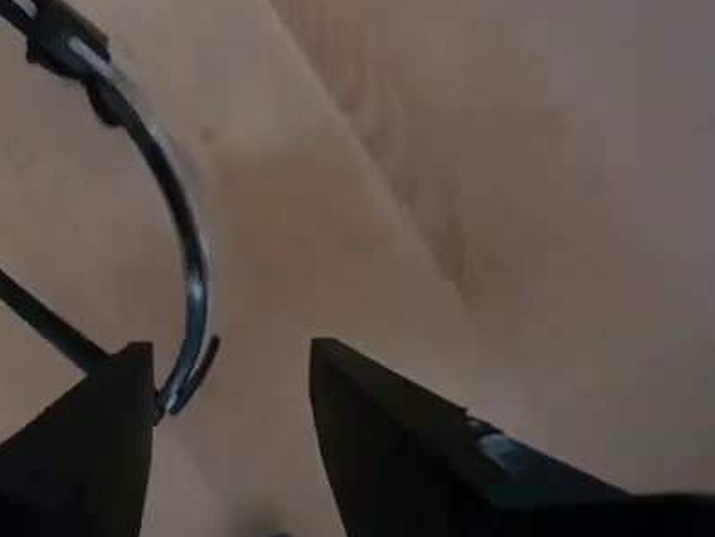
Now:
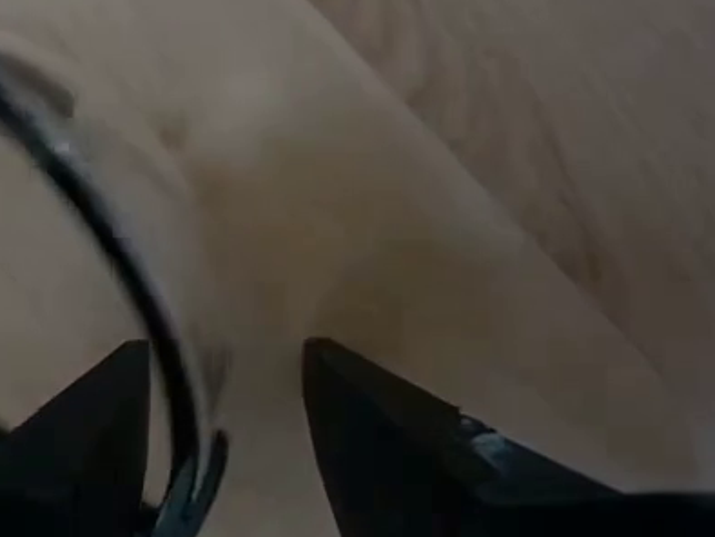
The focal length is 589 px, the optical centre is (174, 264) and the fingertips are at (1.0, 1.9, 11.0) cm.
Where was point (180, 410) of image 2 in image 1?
[194, 330]
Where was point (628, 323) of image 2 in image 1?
[480, 311]
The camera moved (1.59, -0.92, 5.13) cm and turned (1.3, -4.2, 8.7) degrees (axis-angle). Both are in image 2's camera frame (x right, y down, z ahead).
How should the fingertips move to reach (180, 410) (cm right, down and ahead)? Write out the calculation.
Match in image 1: (194, 330)
Lens distortion: small
With the camera's turn undone = (194, 330) rotated by (-1.3, 4.2, -8.7) degrees = (248, 337)
Parallax in y = 337 - 410 = -73 px
Pixels from centre = 337 - 264 = 73 px
Depth = (focal length * move down - pixels from centre * move ahead) / parallax = (589 * (-0.92) - 73 * 5.13) / (-73) = (-541.88 - 374.49) / (-73) = -916.37 / (-73) = 12.6 cm
Right of the camera = (x - centre x) * depth / focal length = (180 - 174) * 12.6 / 589 = 0.1 cm
Down from the camera = (y - centre y) * depth / focal length = (410 - 264) * 12.6 / 589 = 3.1 cm
Offset = (right, down, depth) - fingertips = (0.1, 3.1, 12.6) - (1.0, 1.9, 11.0) = (-0.9, 1.2, 1.6) cm
Would closing now pinch that exact spot? maybe
